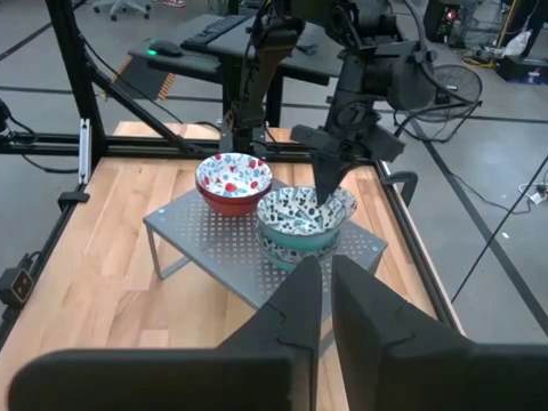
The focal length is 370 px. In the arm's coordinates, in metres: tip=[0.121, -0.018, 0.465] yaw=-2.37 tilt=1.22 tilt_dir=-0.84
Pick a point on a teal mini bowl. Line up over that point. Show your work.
Teal mini bowl: pixel (299, 223)
Spot straight below the gripper: below the image
Gap right in the image ≈ 0.024 m
Gap up in the image ≈ 0.290 m
Image right, in the arm's axes = (cos(yaw), sin(yaw)) = (cos(-2.37), sin(-2.37)) = (-0.717, -0.697)
Image up, in the arm's axes = (-sin(yaw), cos(yaw)) = (0.697, -0.717)
Move = gap right × image right + gap up × image up = 0.024 × (-0.717, -0.697) + 0.290 × (0.697, -0.717) = (0.185, -0.225) m
Goal = tip + move = (0.121, -0.018) + (0.185, -0.225) = (0.306, -0.243) m
Length of the move = √(0.185² + (-0.225)²) = 0.291 m
Lined up already (within 0.02 m)? 0.291 ≥ 0.02, so no
